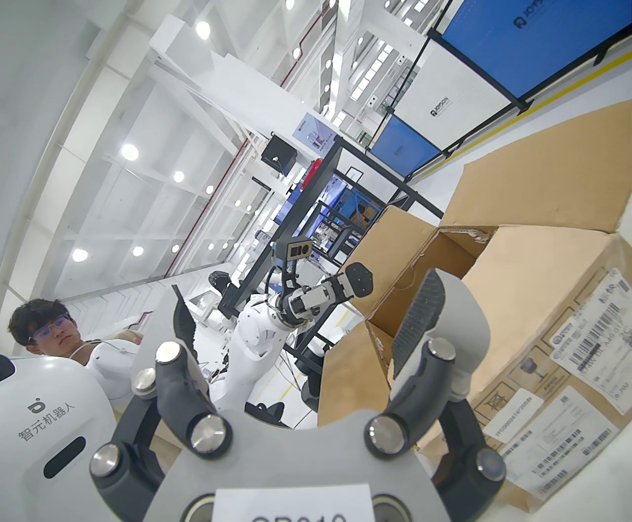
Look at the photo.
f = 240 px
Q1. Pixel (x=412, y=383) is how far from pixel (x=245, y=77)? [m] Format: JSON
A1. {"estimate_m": 4.537}

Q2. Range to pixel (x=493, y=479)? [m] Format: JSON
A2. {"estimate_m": 0.061}

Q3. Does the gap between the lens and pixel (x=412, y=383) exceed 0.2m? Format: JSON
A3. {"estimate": false}

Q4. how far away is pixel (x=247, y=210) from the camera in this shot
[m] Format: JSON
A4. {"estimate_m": 5.923}

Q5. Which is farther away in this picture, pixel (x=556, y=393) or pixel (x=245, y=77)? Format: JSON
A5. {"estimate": "pixel (x=245, y=77)"}

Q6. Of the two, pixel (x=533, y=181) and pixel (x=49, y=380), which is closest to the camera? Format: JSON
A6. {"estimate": "pixel (x=533, y=181)"}

